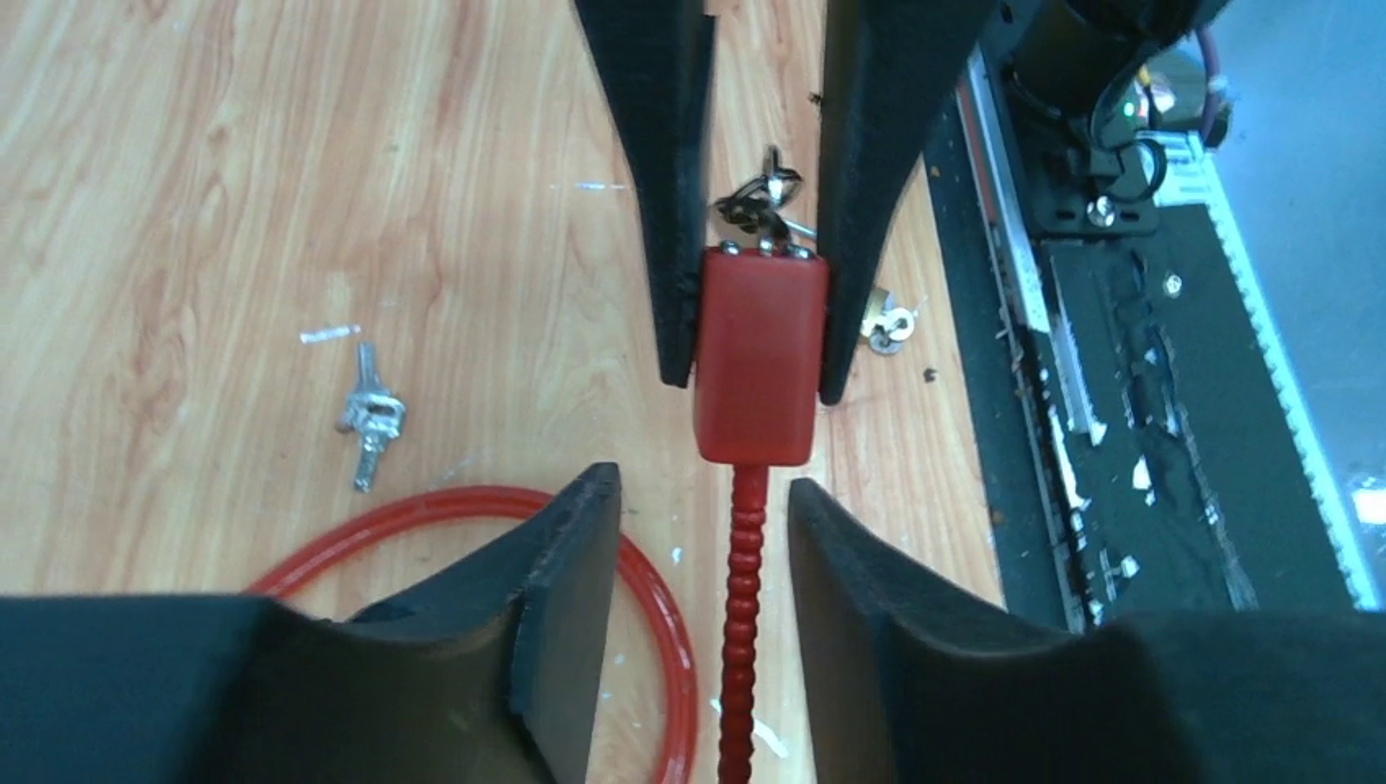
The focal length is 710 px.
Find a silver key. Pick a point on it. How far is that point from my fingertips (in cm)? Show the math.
Where the fingertips would meet: pixel (702, 487), depth ≈ 14.9 cm
Silver key: pixel (373, 415), depth ≈ 30.2 cm
Ahead = object depth - fingertip depth = 30.2 - 14.9 = 15.3 cm
Right of the fingertips ≈ -14.2 cm
Down from the fingertips ≈ -1.1 cm
Straight-line distance = sqrt(ahead^2 + right^2 + down^2) = sqrt(15.3^2 + (-14.2)^2 + (-1.1)^2) = 20.9 cm
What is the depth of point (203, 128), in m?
0.358
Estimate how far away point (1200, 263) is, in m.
0.366
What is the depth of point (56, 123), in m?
0.353
